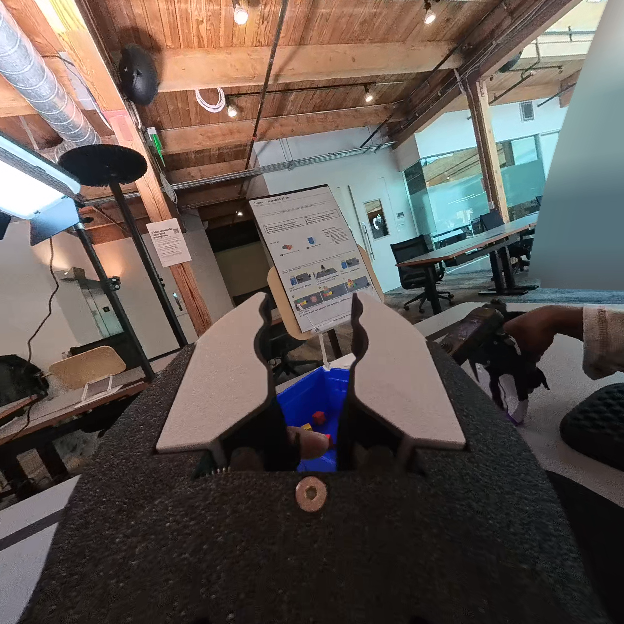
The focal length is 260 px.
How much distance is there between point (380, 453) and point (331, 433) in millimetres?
522

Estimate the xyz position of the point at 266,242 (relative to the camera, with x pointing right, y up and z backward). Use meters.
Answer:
(-0.136, 0.206, -0.772)

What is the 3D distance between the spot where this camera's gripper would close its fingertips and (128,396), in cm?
212.1

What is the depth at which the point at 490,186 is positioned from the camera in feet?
13.93

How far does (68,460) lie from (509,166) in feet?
24.54

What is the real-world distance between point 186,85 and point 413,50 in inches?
115.29

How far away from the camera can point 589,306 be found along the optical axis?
13.84 inches

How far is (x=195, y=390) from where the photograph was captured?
0.08 meters

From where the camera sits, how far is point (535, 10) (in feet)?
9.87

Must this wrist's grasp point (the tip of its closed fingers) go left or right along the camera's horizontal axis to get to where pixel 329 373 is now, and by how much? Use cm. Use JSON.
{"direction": "right", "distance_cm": 4.1}

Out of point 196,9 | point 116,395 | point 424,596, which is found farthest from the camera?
point 196,9

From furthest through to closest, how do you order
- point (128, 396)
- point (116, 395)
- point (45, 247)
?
point (45, 247) → point (128, 396) → point (116, 395)

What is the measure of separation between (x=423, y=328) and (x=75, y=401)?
2175 millimetres

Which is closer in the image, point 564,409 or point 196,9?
point 564,409

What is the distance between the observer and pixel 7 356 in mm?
3490

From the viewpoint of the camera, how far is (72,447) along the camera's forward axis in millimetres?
2122

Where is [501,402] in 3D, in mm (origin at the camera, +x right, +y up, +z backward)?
(313, -149, -432)

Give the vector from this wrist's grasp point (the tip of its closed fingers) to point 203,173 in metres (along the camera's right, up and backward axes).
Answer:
(-1.919, 2.453, -4.505)

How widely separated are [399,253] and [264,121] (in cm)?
283.2

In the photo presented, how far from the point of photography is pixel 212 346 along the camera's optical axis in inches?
3.62

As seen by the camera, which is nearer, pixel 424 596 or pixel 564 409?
pixel 424 596

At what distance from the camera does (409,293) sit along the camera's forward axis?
4.81 meters

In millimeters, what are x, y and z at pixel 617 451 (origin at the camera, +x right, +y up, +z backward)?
(365, -167, -313)

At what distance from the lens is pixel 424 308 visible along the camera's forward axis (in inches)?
143.38

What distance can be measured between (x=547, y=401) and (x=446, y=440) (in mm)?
542

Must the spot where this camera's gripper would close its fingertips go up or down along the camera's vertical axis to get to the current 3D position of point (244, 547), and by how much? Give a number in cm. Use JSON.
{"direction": "down", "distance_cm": 4.7}

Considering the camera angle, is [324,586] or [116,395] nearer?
[324,586]
